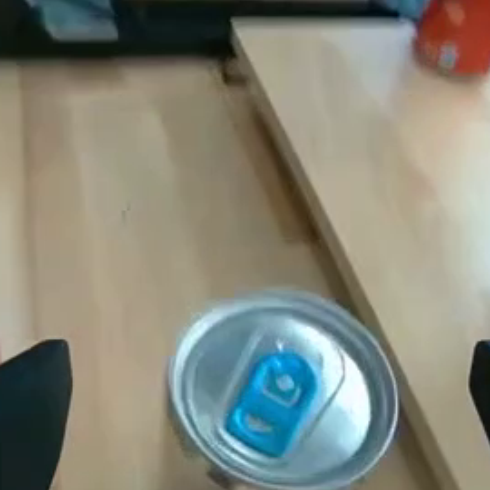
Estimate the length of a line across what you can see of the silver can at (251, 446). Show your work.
True size ≈ 4.7 cm
Edge pixels: (168, 440), (379, 457)
Size in pixels = √((379 - 168)² + (457 - 440)²) = 212 px
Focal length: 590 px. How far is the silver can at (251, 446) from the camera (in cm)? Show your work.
Distance from the camera = focal length × true size / size in pixels = 590 × 4.7 / 212 = 13.1 cm
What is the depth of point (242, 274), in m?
0.33
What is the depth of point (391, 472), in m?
0.26
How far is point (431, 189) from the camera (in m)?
0.33
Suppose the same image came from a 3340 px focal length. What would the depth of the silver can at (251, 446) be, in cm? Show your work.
Distance from the camera = focal length × true size / size in pixels = 3340 × 4.7 / 212 = 74.0 cm
